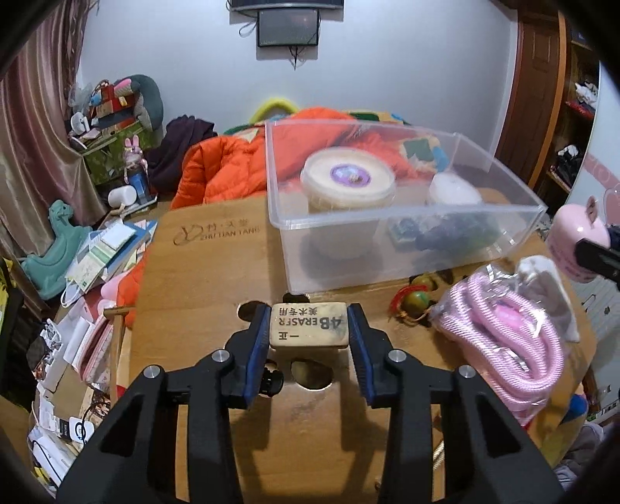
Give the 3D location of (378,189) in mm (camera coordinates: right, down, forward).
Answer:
(45, -41, 152)

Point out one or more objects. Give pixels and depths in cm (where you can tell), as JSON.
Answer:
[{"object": "bagged pink rope", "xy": [512, 333]}, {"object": "white jar", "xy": [453, 190], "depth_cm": 22.1}, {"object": "small red-and-green charm", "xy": [415, 301], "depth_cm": 14.9}, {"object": "wooden table", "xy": [202, 279], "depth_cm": 17.4}, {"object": "clear plastic bin", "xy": [403, 221]}, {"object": "cream tub", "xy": [348, 182], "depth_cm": 15.3}]

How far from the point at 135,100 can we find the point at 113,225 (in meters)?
1.231

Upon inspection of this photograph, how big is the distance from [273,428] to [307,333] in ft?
0.211

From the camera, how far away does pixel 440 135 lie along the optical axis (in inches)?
9.64

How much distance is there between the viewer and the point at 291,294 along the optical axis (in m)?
0.169

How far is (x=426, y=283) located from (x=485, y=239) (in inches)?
2.72

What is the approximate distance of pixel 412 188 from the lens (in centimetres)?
27.6

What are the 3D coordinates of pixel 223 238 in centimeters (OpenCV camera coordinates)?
(-7.8, -1.1, 20.3)

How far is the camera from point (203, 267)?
18.2 cm

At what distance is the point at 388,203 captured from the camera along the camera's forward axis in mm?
153

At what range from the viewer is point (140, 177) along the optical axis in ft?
2.521

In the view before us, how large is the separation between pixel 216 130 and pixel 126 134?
68.4 centimetres

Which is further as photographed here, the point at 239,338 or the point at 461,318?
the point at 461,318

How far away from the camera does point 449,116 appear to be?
160.3 centimetres

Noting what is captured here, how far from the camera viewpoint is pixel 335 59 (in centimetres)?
126.0

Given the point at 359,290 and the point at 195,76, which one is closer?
the point at 359,290

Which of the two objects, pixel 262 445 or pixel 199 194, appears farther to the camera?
pixel 199 194
